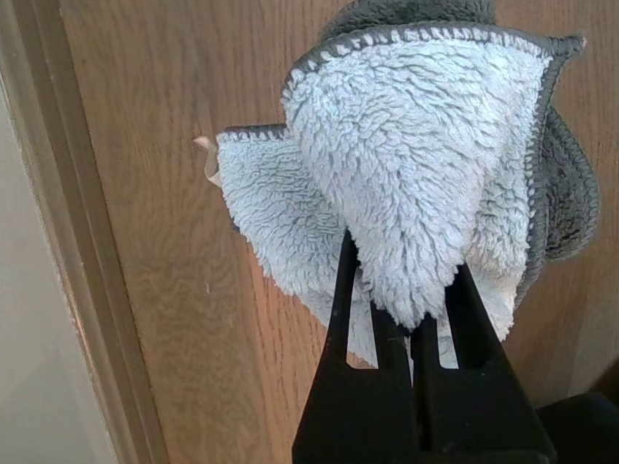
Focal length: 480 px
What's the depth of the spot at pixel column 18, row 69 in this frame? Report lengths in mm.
409 mm
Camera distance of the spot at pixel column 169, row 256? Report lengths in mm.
527 mm
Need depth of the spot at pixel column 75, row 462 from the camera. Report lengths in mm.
507 mm
